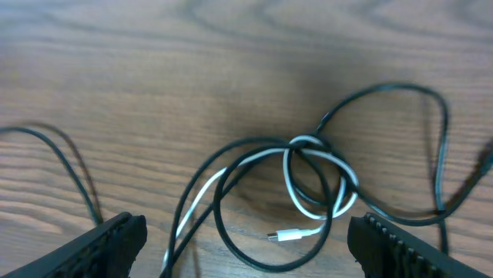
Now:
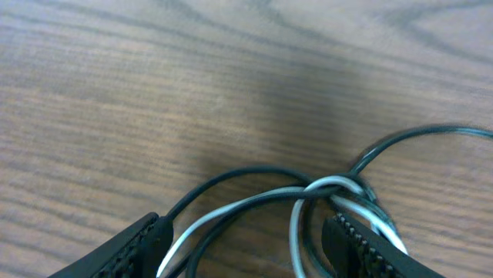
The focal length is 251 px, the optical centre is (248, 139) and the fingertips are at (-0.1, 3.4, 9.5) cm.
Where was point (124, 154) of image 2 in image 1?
[175, 126]
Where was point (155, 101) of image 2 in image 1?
[190, 90]
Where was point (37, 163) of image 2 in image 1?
[122, 137]
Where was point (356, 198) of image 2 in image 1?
[318, 147]
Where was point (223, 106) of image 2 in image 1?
[235, 88]
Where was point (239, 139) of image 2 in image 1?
[248, 108]
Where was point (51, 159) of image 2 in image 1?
[130, 134]
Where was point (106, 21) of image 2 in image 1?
[150, 38]
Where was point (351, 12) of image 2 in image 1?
[325, 9]
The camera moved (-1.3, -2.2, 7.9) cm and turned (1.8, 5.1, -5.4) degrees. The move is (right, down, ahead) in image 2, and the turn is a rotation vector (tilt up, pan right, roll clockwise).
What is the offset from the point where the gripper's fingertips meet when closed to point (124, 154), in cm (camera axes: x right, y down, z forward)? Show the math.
Match in image 1: (175, 126)
Lens distortion: small
Without the rotation = (175, 126) rotated by (-1.8, -5.1, 5.4) degrees = (151, 126)
Shift in y = 126 - 154 = -28 px
Pixels from centre = 126 - 139 = -13 px
Depth = (focal length * move down - pixels from centre * move ahead) / shift = (251 * (-2.2) - (-13) * 7.9) / (-28) = (-552.2 - (-102.7)) / (-28) = -449.5 / (-28) = 16.1 cm
Right of the camera = (x - centre x) * depth / focal length = (124 - 248) * 16.1 / 251 = -8.0 cm
Down from the camera = (y - centre y) * depth / focal length = (154 - 139) * 16.1 / 251 = 1.0 cm
Offset = (right, down, depth) - fingertips = (-8.0, 1.0, 16.1) - (-0.1, 3.4, 9.5) = (-7.9, -2.4, 6.6) cm
Between the fingers? no
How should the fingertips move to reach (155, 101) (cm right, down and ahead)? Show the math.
Match in image 1: (190, 90)
Lens distortion: small
Without the rotation = (190, 90) rotated by (-1.8, -5.1, 5.4) degrees = (171, 91)
Shift in x = 171 - 155 = 16 px
Pixels from centre = 171 - 248 = -77 px
Depth = (focal length * move right - pixels from centre * move ahead) / shift = (251 * (-1.3) - (-77) * 7.9) / 16 = (-326.3 - (-608.3)) / 16 = 282 / 16 = 17.6 cm
Right of the camera = (x - centre x) * depth / focal length = (155 - 248) * 17.6 / 251 = -6.5 cm
Down from the camera = (y - centre y) * depth / focal length = (101 - 139) * 17.6 / 251 = -2.7 cm
Offset = (right, down, depth) - fingertips = (-6.5, -2.7, 17.6) - (-0.1, 3.4, 9.5) = (-6.4, -6.1, 8.1) cm
Between the fingers? no
